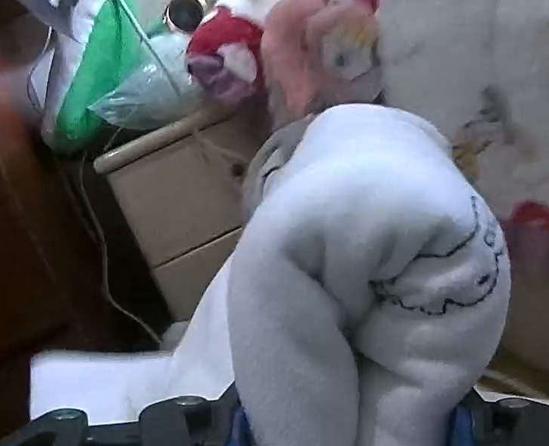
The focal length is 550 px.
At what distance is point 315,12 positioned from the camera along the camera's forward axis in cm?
62.8

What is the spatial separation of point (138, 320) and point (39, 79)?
0.346 m

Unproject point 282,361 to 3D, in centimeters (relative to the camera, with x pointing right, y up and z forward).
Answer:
(0.1, -2.5, 9.9)

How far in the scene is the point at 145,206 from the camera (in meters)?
0.756

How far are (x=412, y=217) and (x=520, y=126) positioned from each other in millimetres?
404

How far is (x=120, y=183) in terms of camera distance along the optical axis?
2.430ft

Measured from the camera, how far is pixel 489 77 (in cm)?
46.0

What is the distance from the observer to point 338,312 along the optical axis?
99mm

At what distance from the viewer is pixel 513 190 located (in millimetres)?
481

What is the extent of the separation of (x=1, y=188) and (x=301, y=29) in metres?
0.386

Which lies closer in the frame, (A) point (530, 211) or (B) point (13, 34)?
(A) point (530, 211)

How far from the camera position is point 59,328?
527mm

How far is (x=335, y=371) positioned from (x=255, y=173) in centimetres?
59.9

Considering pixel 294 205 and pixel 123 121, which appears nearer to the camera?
pixel 294 205

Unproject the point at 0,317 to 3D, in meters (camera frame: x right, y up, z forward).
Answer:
(-0.278, -0.090, 0.508)

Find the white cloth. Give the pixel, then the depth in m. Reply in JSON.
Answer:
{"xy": [364, 272], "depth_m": 0.096}

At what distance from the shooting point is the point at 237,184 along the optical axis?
785mm

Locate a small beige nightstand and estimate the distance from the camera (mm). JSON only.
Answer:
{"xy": [176, 197], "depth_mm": 766}
